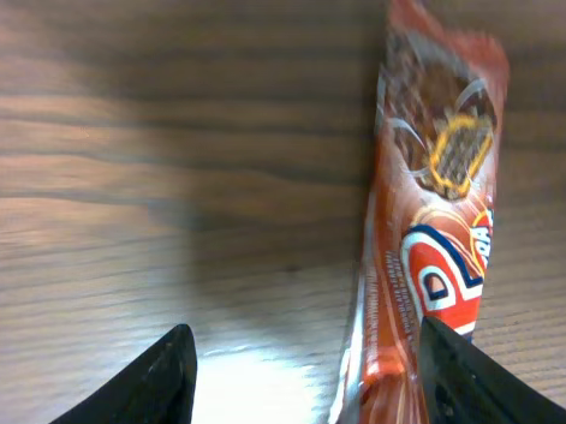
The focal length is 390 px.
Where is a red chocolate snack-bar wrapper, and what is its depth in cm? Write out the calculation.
Location: (444, 72)
Opposite edges: (367, 214), (491, 232)
Size in pixels = sqrt((491 - 367)^2 + (232 - 214)^2) = 125 px
Actual size ≈ 4.0 cm
Depth = focal length * actual size / size in pixels = 390 * 4.0 / 125 = 12.5 cm
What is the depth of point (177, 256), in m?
0.137
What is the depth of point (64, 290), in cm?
13.4
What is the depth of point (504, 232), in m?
0.146
